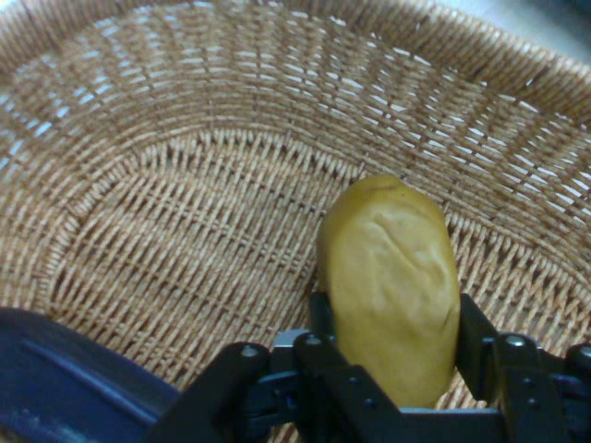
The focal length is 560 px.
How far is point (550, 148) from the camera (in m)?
0.22
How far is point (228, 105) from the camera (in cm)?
26.1
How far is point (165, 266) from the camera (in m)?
0.26
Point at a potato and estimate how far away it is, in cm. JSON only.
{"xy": [392, 278], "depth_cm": 17.0}
